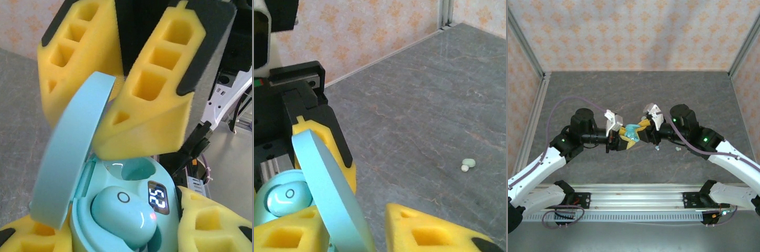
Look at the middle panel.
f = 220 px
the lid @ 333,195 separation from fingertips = 0.025 meters
